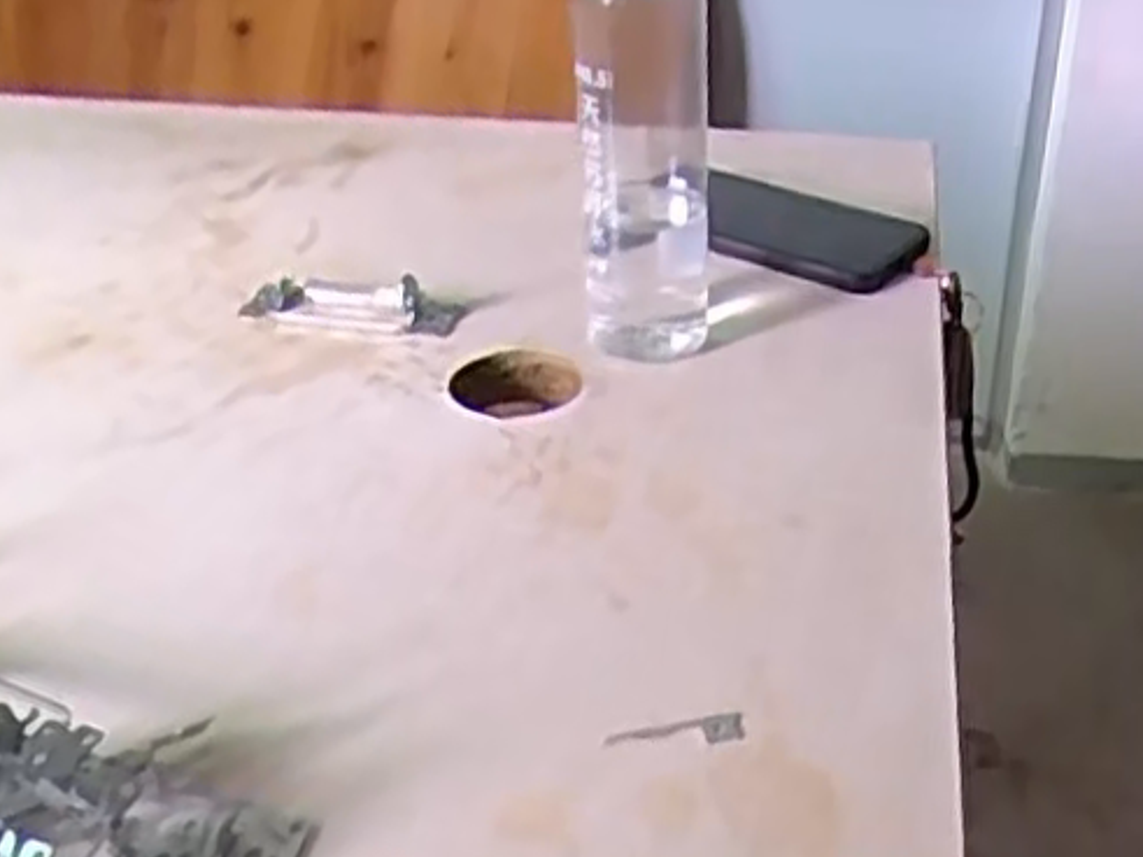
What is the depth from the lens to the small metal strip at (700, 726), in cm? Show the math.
Edge pixels: (604, 745), (745, 725)
True span parallel to the image plane ≈ 4.6 cm
Span in pixels = √((745 − 604)² + (745 − 725)²) = 142 px
Focal length ≈ 1380 px
Depth = focal length × true span / span in pixels = 1380 × 4.6 / 142 = 44.7 cm
